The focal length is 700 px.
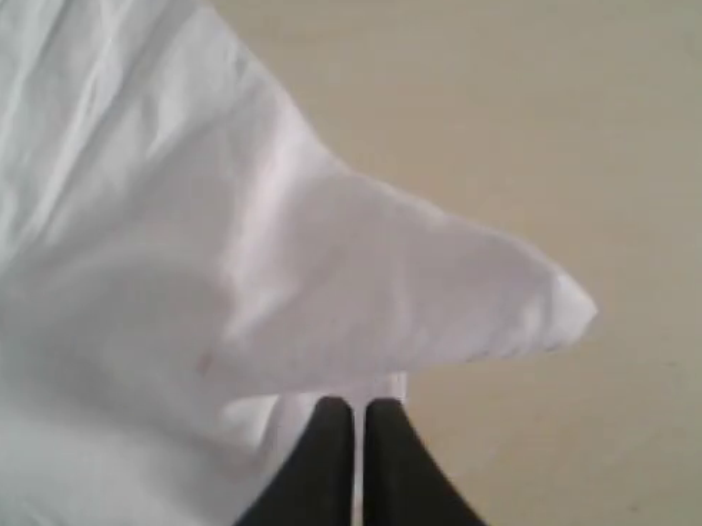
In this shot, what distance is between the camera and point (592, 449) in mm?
259

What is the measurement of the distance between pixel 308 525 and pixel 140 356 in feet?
0.507

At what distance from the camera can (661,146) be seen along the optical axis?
27.0 centimetres

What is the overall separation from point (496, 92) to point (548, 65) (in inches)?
0.93

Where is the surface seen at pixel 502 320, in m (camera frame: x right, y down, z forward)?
(0.054, 0.021, 0.251)

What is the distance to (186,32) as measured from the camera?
22.5cm

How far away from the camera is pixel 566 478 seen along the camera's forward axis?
256 mm

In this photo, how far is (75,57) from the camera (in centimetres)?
21.7

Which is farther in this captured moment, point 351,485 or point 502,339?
point 502,339

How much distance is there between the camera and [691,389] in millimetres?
270

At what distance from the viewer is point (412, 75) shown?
9.62 inches

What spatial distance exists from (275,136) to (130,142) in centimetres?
4.5

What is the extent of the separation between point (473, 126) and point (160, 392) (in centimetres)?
13.9

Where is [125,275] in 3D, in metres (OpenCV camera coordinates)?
(-0.069, 0.004, 0.220)

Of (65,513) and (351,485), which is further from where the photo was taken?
(65,513)

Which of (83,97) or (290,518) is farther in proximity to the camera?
(83,97)

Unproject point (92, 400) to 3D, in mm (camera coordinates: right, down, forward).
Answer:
(-78, 42, 217)

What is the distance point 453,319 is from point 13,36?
165mm

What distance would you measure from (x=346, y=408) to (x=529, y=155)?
17.1 centimetres

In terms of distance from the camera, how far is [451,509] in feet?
0.269

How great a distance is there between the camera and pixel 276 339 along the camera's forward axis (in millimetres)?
231
